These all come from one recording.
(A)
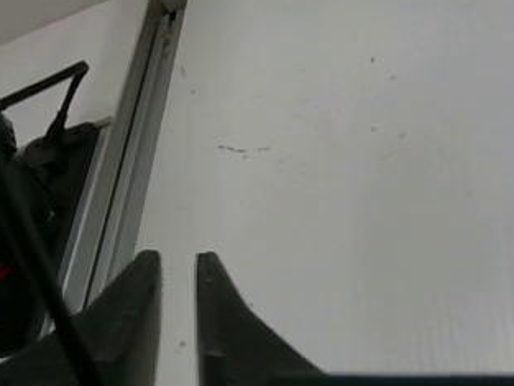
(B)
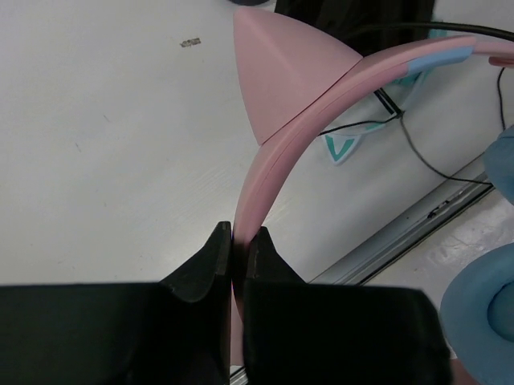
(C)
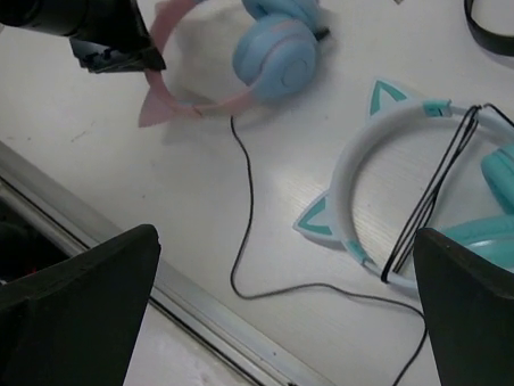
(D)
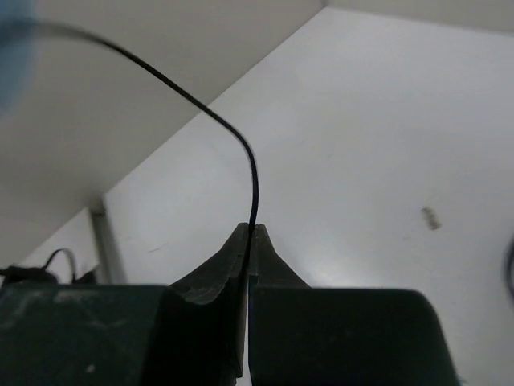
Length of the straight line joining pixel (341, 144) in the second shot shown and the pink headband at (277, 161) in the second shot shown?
Approx. 0.323m.
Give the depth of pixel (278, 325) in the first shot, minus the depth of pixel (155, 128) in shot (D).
-0.385m.
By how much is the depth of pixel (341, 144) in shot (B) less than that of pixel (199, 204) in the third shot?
0.091m.
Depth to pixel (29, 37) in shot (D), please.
Approx. 0.522m.
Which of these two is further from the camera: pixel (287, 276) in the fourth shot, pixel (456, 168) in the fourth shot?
Pixel (456, 168) in the fourth shot.
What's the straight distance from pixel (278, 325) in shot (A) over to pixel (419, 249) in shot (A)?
Approx. 0.080m.
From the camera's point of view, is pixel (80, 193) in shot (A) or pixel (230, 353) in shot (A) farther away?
Pixel (80, 193) in shot (A).
